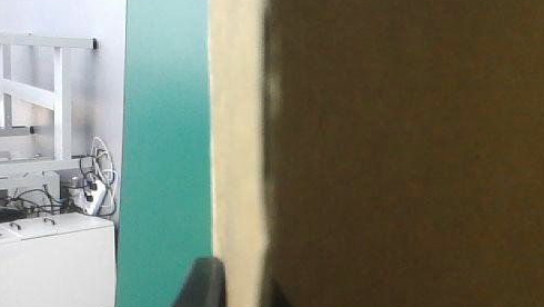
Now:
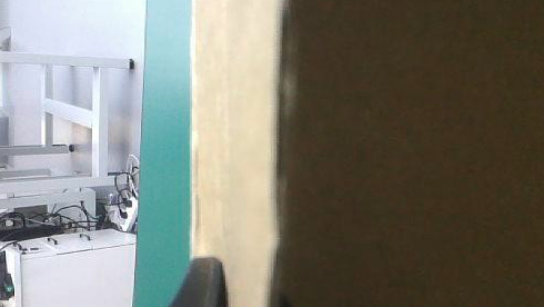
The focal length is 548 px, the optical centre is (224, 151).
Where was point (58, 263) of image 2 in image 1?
[23, 248]
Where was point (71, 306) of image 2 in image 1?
[36, 291]
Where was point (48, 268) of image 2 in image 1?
[11, 254]
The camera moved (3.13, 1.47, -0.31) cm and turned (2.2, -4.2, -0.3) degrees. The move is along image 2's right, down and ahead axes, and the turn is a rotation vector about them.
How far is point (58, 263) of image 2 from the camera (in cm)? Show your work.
Same point in image 1: (23, 248)
Lens distortion: small
Corrected for the turn = (23, 248) rotated by (-2.2, 4.2, 0.3) degrees = (66, 266)
Disparity in x = 66 − 58 = 8 px, too small to triangulate
Depth ≈ 252.4 cm
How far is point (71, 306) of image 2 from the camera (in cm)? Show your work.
Same point in image 1: (36, 291)
Lens distortion: small
Corrected for the turn = (36, 291) rotated by (-2.2, 4.2, 0.3) degrees = (77, 309)
Disparity in x = 77 − 71 = 6 px, too small to triangulate
Depth ≈ 257.8 cm
